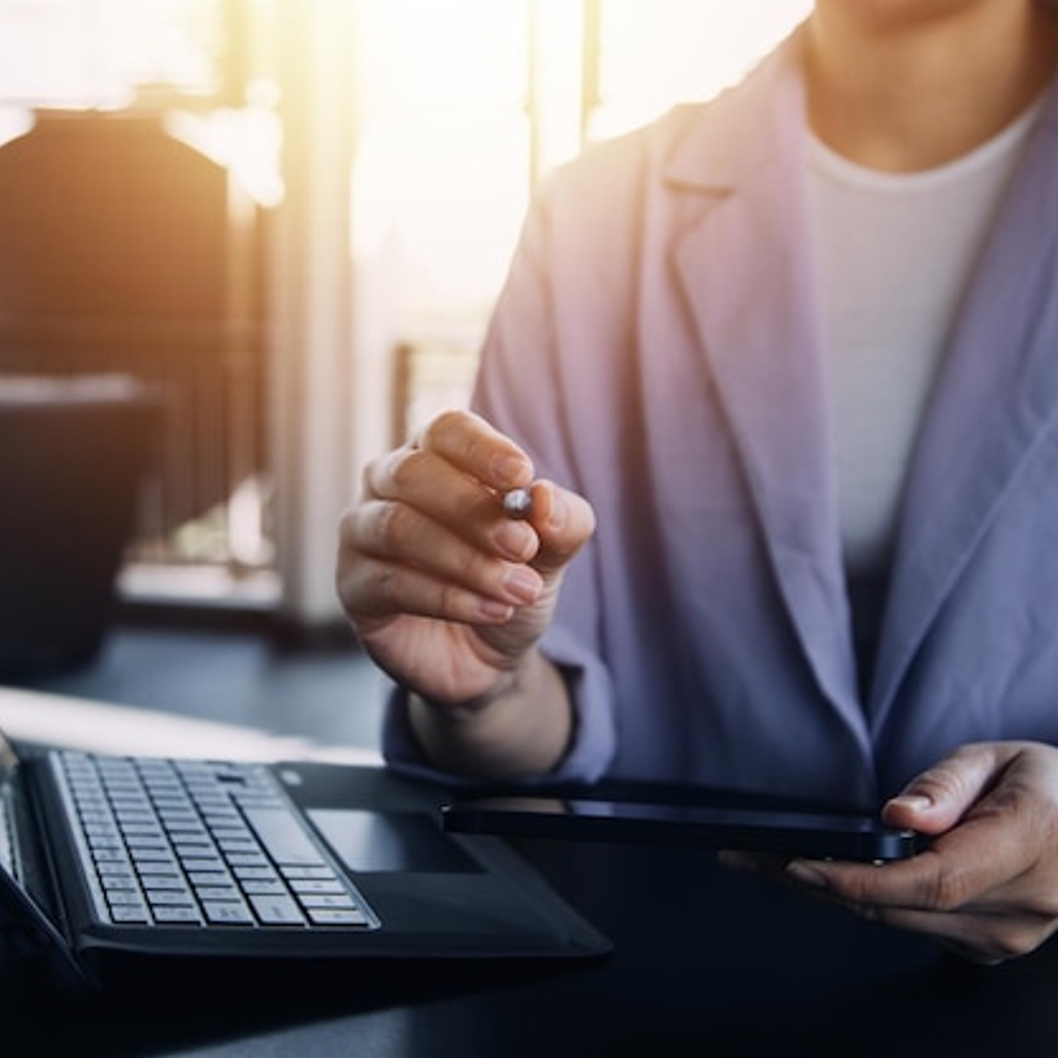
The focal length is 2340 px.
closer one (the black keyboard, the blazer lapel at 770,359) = The black keyboard
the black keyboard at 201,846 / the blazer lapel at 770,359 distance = 47.6 centimeters
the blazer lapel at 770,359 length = 36.6 centimeters
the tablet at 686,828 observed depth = 86.4 centimeters
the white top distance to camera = 131.7 centimeters
